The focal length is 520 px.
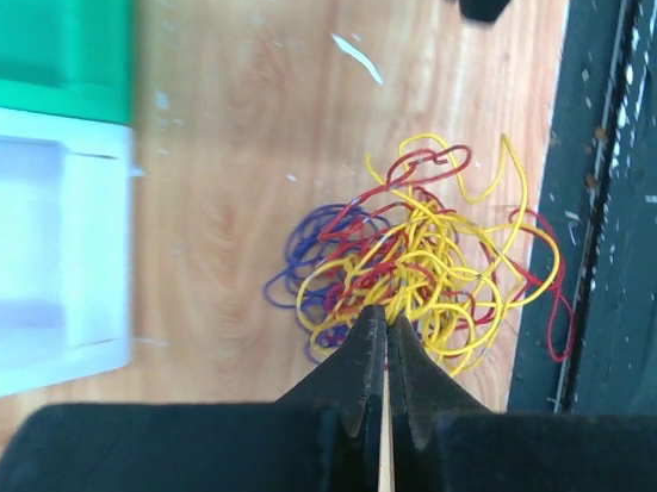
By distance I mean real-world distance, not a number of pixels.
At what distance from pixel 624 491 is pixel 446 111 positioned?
0.269 meters

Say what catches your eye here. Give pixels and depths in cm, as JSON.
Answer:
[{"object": "black rail", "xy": [638, 205], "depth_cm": 27.9}]

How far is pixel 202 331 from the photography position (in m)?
0.300

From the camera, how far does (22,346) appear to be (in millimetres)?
266

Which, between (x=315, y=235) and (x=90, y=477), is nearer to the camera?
(x=90, y=477)

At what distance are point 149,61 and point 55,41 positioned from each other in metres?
0.047

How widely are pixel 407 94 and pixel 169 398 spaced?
0.715 ft

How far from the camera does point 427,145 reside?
281 millimetres

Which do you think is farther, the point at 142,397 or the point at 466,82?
the point at 142,397

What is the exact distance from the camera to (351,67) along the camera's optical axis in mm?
279

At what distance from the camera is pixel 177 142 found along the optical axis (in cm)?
28.9

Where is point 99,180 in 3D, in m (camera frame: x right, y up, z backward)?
(-0.106, 0.031, -0.255)

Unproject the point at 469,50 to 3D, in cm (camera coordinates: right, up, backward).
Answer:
(7.7, 10.6, -27.4)

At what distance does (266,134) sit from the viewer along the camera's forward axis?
0.286m

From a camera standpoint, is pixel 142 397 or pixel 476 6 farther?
pixel 142 397

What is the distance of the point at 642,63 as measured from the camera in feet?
0.888

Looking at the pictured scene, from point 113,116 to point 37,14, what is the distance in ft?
0.267

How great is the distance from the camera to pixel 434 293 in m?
0.240
